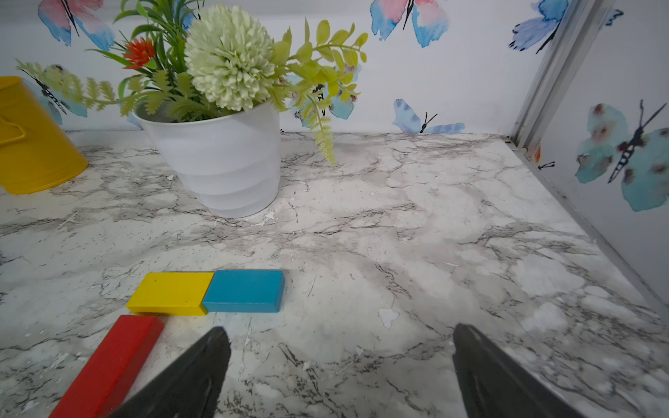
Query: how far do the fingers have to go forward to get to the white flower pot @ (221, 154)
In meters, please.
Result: About 0.140m along the axis.
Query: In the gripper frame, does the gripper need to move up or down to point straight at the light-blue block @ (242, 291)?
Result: Go down.
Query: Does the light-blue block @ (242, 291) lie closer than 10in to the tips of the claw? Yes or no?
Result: Yes.
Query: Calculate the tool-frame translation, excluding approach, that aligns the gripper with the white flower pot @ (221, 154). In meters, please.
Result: Move 0.102m left and 0.035m up.
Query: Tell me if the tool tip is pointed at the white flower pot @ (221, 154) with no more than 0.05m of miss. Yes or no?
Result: No.
